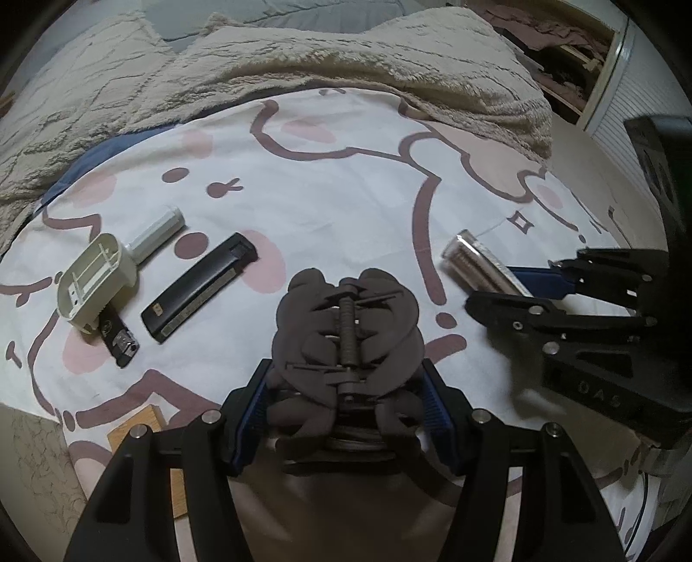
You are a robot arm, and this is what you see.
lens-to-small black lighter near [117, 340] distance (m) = 0.11
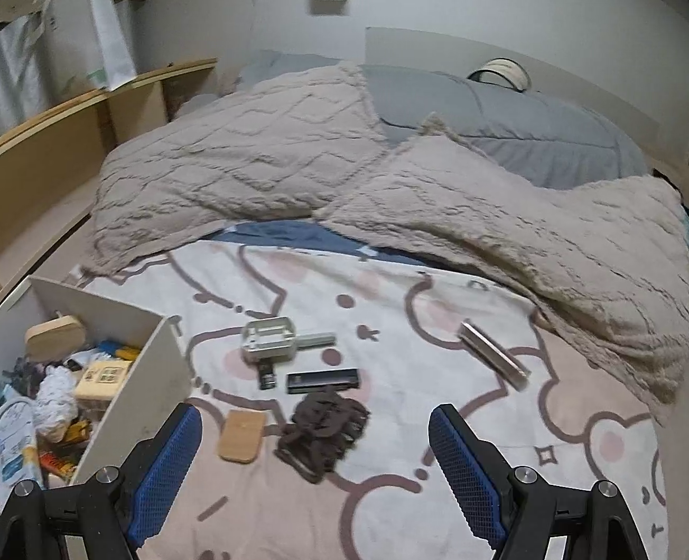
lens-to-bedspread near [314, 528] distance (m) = 0.22
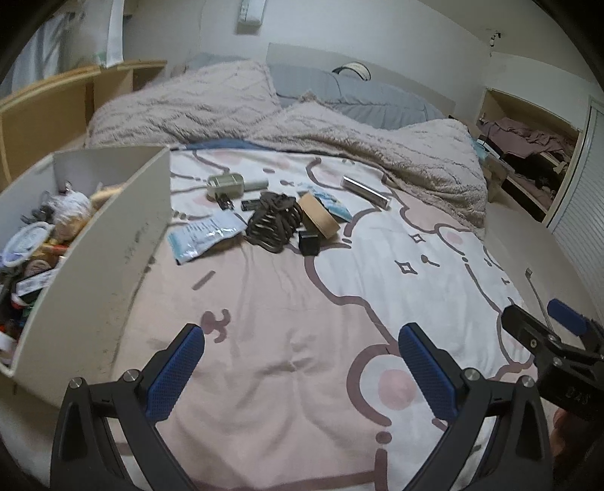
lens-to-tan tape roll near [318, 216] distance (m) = 0.31
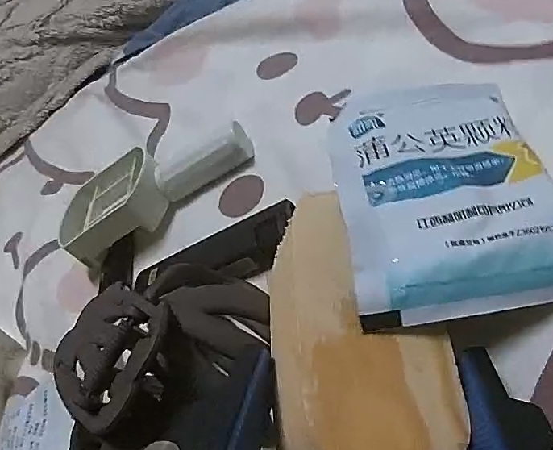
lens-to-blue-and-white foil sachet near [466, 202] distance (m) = 0.13
